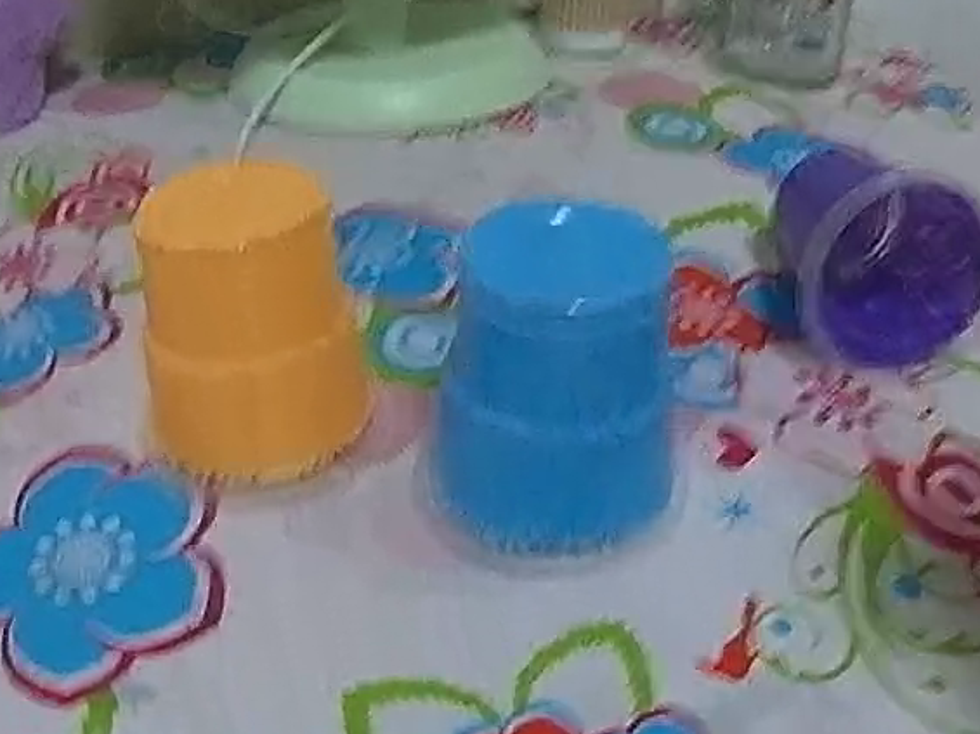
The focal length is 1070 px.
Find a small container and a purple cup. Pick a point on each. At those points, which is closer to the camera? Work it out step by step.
Small container: pixel (554, 408), depth ≈ 25.5 cm
Purple cup: pixel (892, 252), depth ≈ 35.8 cm
Depths: 25.5 < 35.8
Closer to the camera: small container
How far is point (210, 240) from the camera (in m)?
0.257
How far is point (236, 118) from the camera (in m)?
0.511
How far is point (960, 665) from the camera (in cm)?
26.2
